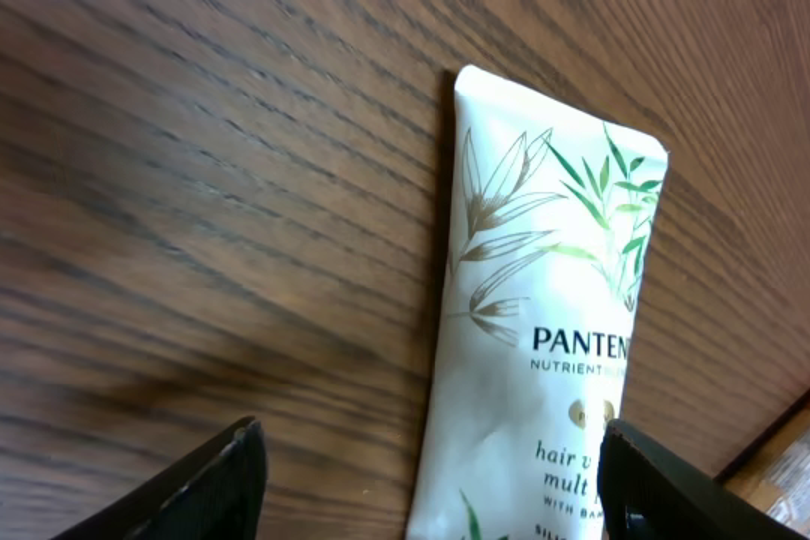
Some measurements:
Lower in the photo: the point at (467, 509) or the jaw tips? The point at (467, 509)
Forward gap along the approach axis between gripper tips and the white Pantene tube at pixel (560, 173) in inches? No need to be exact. About 2 inches
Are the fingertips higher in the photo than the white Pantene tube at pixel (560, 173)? No
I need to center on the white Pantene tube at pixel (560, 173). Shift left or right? Right
